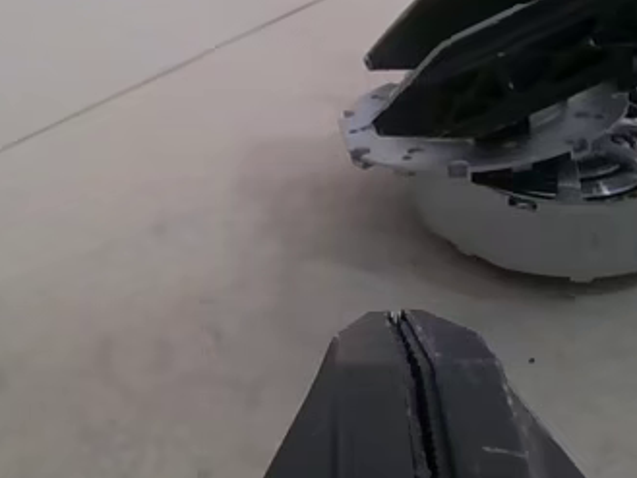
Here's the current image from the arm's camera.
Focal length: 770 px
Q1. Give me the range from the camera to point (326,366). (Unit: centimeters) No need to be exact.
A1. approx. 8 cm

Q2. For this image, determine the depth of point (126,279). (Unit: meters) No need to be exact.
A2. approx. 0.22 m

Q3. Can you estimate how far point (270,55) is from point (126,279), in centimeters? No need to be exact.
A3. approx. 18 cm

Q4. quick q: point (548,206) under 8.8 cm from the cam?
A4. no

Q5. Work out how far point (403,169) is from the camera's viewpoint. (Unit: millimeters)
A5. approx. 201 mm

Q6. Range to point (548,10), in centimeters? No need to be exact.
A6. approx. 19 cm

